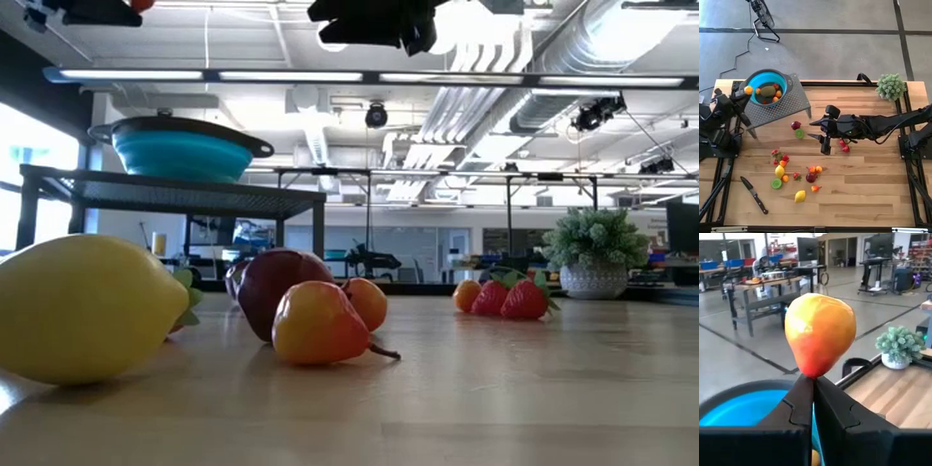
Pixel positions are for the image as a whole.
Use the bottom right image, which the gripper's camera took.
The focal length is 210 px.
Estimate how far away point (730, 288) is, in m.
3.818
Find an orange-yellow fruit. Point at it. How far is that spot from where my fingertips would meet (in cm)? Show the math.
Where the fingertips would meet: at (813, 387), depth ≈ 11.0 cm
Orange-yellow fruit: at (820, 330), depth ≈ 8.8 cm
Ahead = object depth − fingertip depth = 8.8 − 11.0 = -2.2 cm
Right of the fingertips ≈ 0.1 cm
Down from the fingertips ≈ -2.8 cm
Total distance = √(ahead² + right² + down²) = √((-2.2)² + 0.1² + (-2.8)²) = 3.6 cm
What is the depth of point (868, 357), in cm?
268.4
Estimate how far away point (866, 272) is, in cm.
554.2
